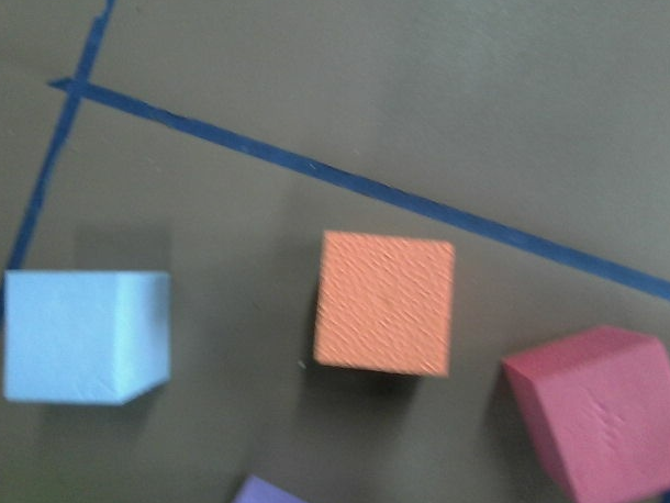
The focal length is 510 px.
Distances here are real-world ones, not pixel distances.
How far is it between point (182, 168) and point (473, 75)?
7.07 inches

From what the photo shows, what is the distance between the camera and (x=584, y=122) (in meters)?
0.284

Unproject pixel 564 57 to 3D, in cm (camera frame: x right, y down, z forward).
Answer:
(13.1, -11.1, 28.6)

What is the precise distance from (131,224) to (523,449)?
26.1 cm

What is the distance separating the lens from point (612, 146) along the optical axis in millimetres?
283

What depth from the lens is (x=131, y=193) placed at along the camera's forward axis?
0.308 metres

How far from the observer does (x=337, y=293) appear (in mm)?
236

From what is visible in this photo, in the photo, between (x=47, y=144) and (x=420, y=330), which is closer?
(x=420, y=330)

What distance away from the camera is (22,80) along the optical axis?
12.45 inches

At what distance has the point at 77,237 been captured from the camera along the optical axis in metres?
0.310

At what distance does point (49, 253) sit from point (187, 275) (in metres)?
0.087

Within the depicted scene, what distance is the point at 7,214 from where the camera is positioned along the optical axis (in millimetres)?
315

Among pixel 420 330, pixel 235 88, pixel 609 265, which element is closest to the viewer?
pixel 420 330

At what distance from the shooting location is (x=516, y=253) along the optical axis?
28.5 cm

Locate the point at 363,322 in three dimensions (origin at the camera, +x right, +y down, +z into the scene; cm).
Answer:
(1.3, 3.3, 23.4)

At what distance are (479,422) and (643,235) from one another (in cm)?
13.8

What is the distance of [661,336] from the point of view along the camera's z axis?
27.6 cm

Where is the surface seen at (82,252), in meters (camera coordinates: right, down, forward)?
(-0.152, 0.000, 0.310)

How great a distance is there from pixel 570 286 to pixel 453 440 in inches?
4.29

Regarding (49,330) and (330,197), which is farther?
(330,197)

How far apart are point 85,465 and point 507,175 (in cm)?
30.2

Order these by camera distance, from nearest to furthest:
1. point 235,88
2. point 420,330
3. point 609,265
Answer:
point 420,330
point 609,265
point 235,88

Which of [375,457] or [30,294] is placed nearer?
[30,294]
